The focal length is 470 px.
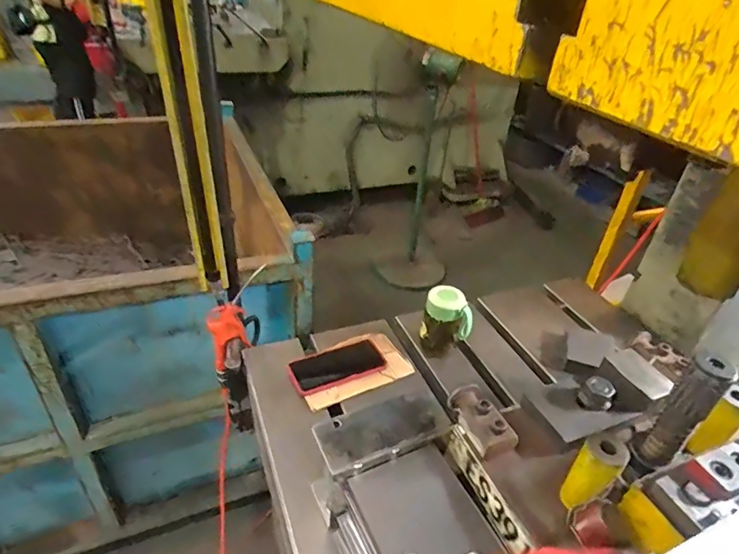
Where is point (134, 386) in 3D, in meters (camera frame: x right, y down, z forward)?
(-0.596, 0.278, 1.202)

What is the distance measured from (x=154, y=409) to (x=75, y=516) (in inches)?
20.93

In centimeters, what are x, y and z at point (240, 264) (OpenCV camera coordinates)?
(-27.6, -2.6, 101.5)

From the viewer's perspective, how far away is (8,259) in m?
1.688

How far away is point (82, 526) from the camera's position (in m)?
1.446

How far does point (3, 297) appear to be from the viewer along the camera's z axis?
907mm

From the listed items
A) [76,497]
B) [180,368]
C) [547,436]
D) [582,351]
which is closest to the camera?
[547,436]

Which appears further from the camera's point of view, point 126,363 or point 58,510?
point 58,510

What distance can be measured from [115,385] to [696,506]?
1201mm

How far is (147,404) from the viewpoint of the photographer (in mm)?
1233

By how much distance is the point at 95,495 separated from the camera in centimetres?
133.1

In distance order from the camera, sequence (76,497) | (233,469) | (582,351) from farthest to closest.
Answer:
(233,469)
(76,497)
(582,351)

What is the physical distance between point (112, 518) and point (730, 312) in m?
1.740

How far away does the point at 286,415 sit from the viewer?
0.821 meters

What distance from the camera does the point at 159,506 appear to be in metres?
1.541

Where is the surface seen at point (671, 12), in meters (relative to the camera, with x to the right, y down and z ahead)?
(0.097, -0.085, 0.152)

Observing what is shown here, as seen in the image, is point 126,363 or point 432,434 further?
point 126,363

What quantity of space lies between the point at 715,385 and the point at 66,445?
4.260 feet

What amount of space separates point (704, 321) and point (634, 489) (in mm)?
565

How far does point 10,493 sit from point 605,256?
1.663 metres

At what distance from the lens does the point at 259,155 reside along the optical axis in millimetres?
2475

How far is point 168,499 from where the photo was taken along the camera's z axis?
5.039 ft

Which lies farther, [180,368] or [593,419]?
[180,368]
